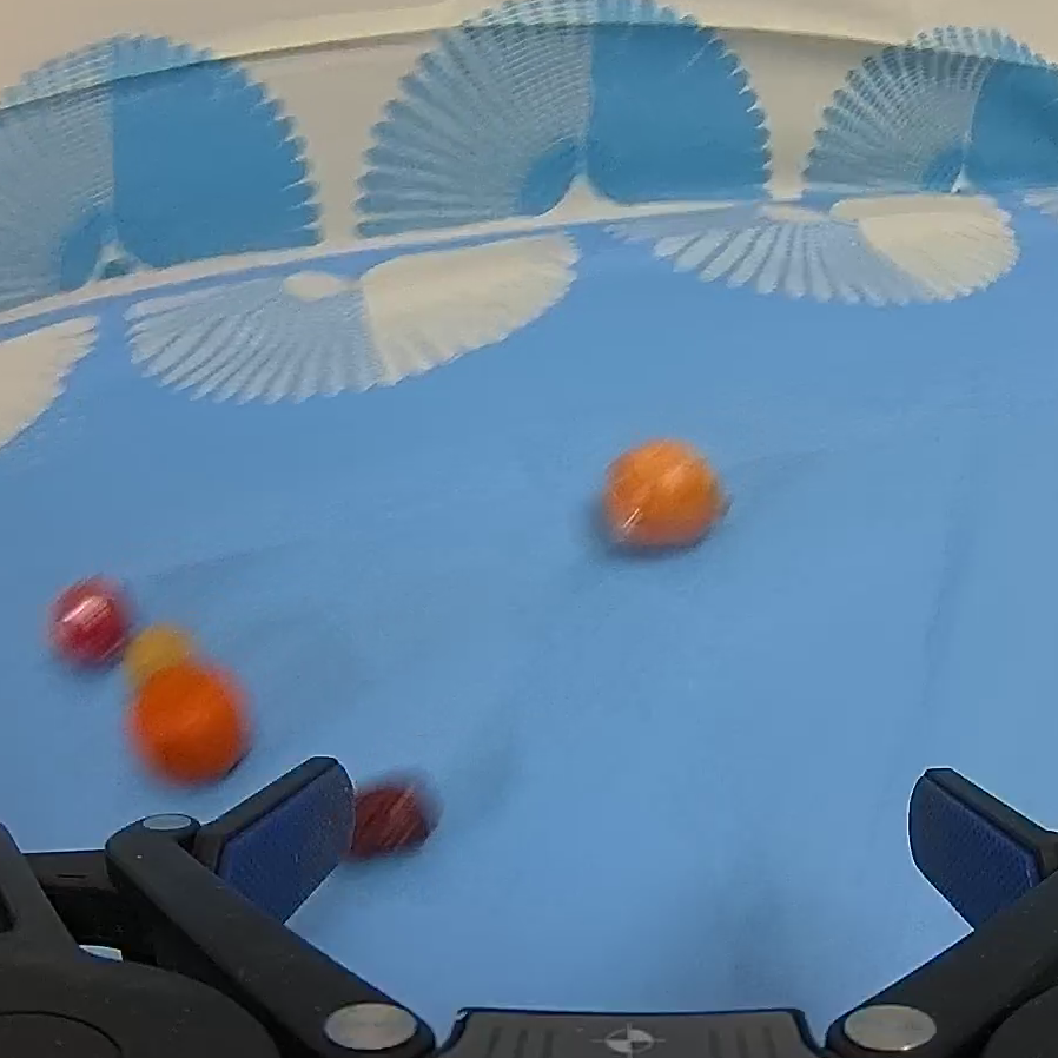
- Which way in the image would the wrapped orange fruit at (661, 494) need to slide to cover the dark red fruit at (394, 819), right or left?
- Left.
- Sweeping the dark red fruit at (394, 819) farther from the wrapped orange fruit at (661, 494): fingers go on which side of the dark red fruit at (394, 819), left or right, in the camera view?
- Right.
